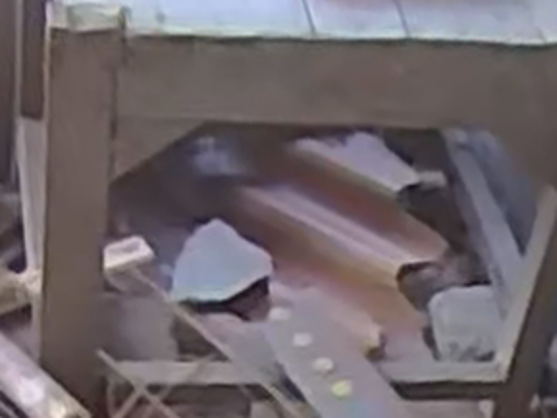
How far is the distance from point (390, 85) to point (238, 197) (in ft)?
1.652

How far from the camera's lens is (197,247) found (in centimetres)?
143.1

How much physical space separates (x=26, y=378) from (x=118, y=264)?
0.154 m

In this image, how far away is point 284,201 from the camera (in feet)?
4.808

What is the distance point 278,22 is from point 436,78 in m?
0.113

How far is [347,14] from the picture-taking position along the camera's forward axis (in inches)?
40.07

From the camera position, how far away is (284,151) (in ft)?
4.802

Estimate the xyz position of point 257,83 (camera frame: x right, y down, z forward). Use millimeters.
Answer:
(-14, -83, 1004)

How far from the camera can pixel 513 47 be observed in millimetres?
1018

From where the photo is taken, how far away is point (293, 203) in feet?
4.794

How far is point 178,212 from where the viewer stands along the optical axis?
153.8cm

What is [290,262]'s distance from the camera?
4.829 feet

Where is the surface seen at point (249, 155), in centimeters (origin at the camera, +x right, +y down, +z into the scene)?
(-2.8, -5.3, 148.3)

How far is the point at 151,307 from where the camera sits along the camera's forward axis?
1.330 meters

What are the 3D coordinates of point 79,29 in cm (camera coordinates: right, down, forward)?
(-13.0, -11.7, 98.7)
